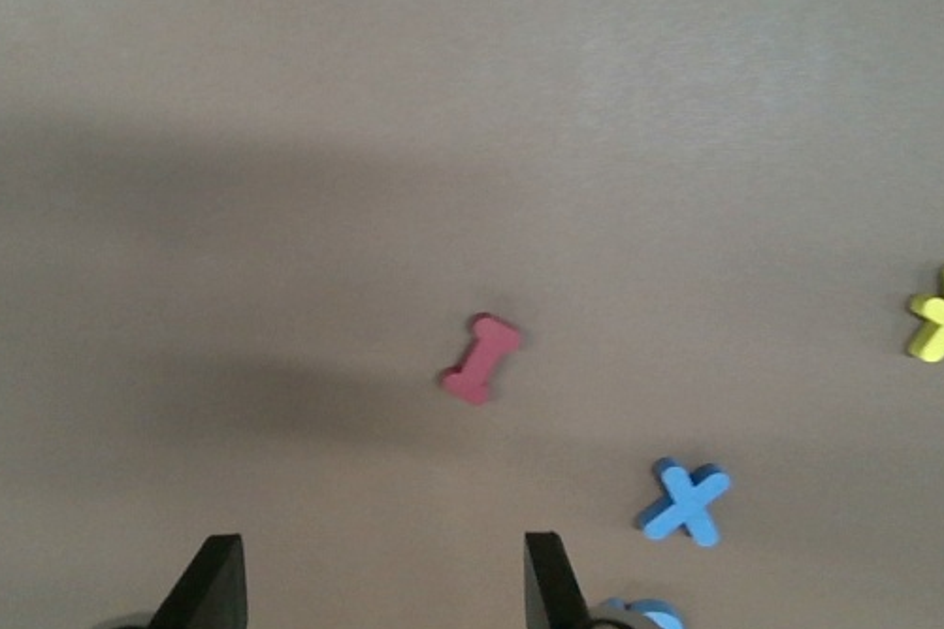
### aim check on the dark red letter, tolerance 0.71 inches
Nope.

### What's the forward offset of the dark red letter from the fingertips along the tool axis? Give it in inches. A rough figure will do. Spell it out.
Four inches.

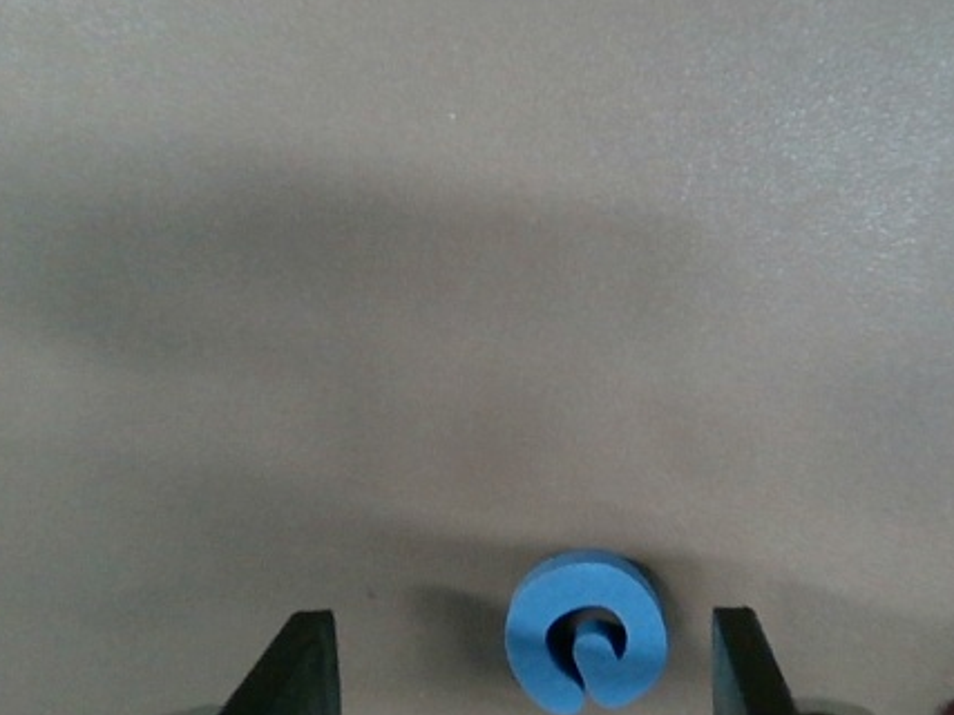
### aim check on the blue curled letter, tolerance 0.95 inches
Yep.

